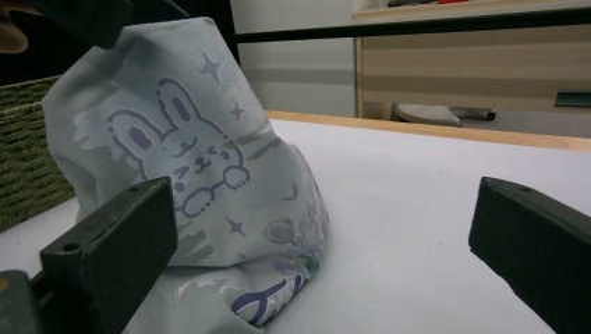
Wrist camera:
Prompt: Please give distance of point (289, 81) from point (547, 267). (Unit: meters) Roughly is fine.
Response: Estimated: 1.73 meters.

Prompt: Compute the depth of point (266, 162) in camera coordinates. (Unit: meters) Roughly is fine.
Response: I'd estimate 0.20 meters.

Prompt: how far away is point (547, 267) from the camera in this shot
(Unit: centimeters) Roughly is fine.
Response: Close to 7 centimeters.

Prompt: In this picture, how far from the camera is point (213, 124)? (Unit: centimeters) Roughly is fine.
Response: The camera is 19 centimeters from point (213, 124).

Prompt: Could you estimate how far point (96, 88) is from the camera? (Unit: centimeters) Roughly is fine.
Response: About 18 centimeters from the camera.

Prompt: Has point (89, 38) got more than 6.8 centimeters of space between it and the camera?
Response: yes

